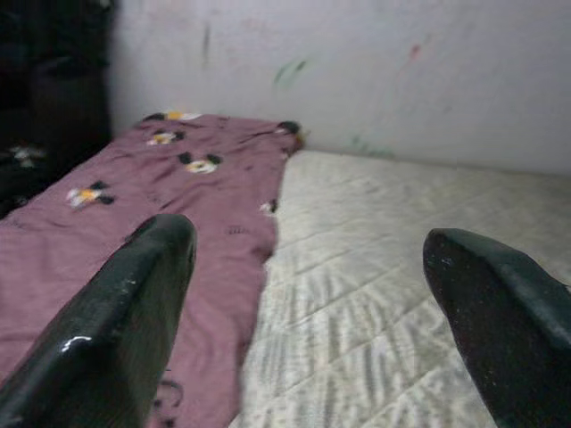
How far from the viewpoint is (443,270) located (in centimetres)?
9.3

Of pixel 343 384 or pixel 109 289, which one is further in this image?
pixel 343 384

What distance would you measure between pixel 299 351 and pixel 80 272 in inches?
16.09

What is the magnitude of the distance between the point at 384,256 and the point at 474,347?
2.398ft

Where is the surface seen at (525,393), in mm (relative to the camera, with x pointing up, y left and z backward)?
(-32, -42, -64)

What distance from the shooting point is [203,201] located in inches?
34.82

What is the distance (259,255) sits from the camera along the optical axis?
2.354ft

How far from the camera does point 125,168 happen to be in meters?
0.991

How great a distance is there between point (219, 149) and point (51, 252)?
588 mm

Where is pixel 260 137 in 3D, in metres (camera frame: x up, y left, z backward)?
(0.260, 0.095, -1.237)

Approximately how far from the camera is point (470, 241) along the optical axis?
3.33 inches

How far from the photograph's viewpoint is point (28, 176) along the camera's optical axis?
1063 millimetres

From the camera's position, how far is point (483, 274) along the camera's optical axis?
7.5 centimetres

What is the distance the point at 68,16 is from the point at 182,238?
1.186 m

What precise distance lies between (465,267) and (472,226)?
0.960m

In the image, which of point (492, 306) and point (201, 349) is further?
point (201, 349)

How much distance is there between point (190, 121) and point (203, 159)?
254 mm

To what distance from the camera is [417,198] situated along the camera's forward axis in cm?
105.4

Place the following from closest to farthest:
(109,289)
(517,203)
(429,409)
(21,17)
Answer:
(109,289) < (429,409) < (21,17) < (517,203)

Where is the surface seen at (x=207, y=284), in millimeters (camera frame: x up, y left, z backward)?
(-123, 140, -629)

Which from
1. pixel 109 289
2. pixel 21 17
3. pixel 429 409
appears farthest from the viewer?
pixel 21 17

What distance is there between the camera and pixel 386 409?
1.583 feet
